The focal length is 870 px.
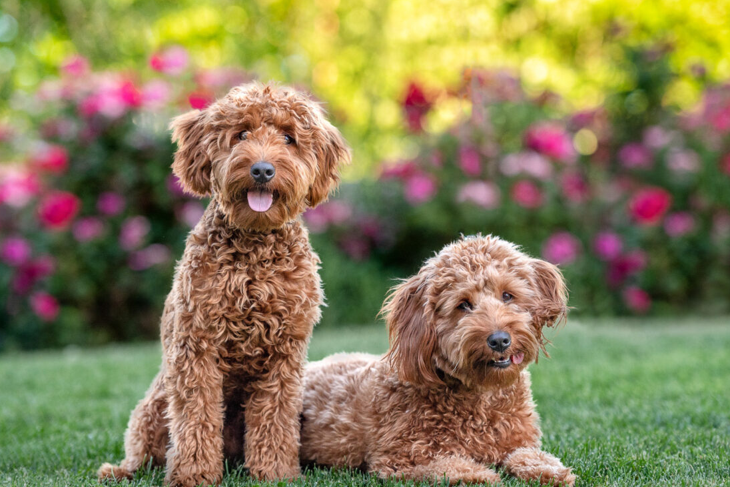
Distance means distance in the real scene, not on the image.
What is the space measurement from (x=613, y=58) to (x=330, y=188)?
8.68 m

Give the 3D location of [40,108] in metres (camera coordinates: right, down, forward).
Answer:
(-3.41, -1.42, 9.09)

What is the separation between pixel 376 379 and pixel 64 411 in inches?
101

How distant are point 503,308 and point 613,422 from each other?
163cm

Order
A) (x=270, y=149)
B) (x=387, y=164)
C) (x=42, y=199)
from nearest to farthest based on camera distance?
(x=270, y=149) < (x=42, y=199) < (x=387, y=164)

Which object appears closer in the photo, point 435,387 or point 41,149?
point 435,387

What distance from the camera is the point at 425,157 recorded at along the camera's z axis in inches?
385

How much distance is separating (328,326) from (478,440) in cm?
584

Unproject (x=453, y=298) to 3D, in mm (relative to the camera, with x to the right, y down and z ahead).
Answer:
(365, 227, 3590)

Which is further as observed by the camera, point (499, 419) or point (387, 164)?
point (387, 164)

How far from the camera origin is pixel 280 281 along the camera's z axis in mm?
3686

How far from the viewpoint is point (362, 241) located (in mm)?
9807

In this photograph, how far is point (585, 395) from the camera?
5.53 m

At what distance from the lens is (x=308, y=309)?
3.75 meters

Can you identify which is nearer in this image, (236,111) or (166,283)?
(236,111)

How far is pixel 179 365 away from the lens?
3.67 m

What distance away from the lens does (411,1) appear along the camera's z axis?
16.1 meters

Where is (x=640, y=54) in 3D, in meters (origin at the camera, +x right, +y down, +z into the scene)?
(3.50, -2.40, 11.12)

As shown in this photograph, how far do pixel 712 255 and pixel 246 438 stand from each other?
8.08 metres

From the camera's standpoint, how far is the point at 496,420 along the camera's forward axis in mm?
3723

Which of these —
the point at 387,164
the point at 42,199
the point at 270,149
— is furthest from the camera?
the point at 387,164

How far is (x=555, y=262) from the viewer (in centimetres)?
942

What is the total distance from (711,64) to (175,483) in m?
13.9
